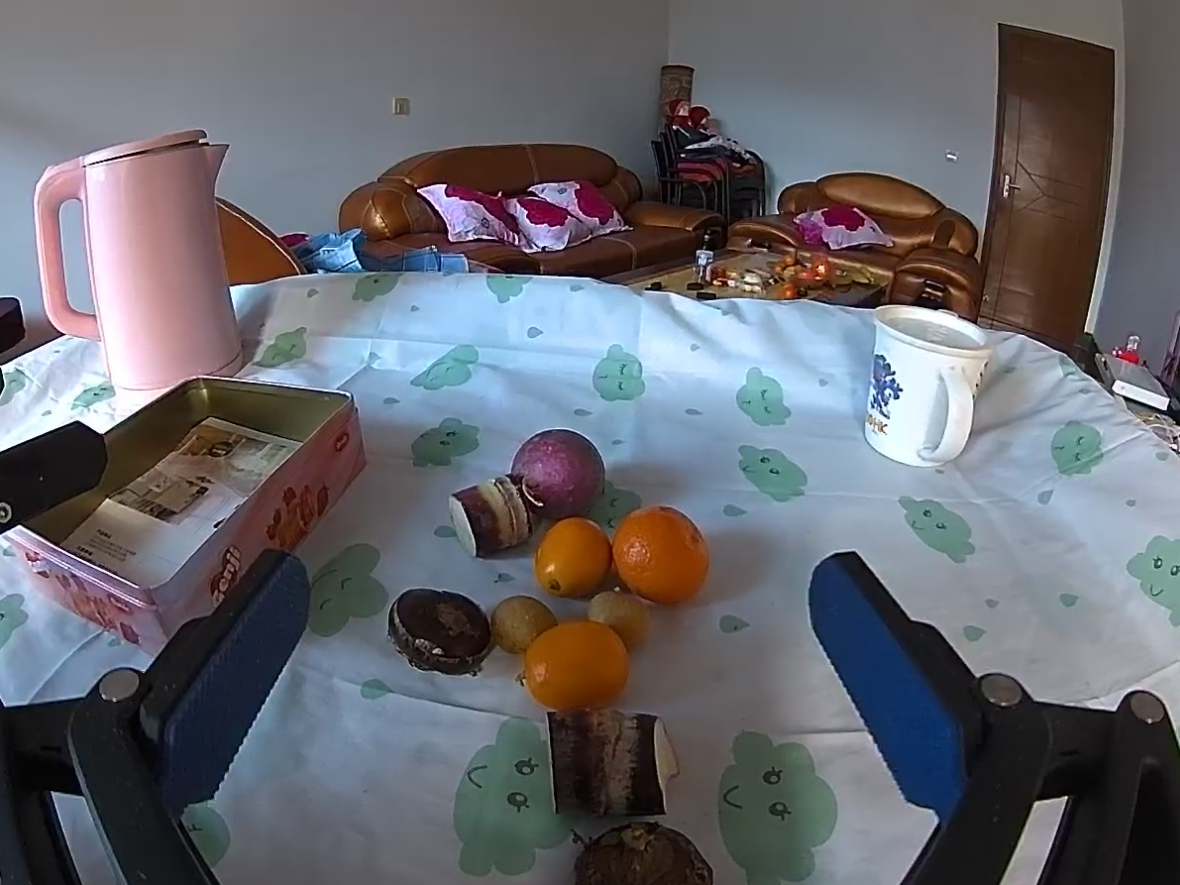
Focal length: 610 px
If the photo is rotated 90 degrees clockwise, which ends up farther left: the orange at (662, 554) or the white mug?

The orange.

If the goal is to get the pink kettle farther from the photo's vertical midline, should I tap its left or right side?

Right.

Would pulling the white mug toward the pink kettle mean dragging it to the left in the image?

Yes.

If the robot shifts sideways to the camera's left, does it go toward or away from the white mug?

Away from.

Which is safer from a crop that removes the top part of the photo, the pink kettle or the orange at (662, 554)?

The orange.

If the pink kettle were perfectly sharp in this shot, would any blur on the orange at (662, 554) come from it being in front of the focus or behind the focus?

In front of the focus.

